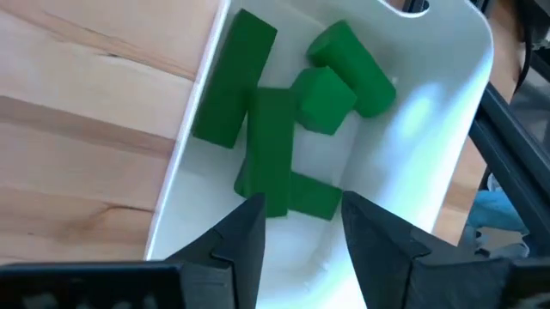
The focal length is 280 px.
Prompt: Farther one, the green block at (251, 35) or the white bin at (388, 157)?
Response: white bin

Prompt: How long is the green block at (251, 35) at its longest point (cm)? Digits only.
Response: 7.4

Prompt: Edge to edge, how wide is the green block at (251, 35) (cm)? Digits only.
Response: 2.5

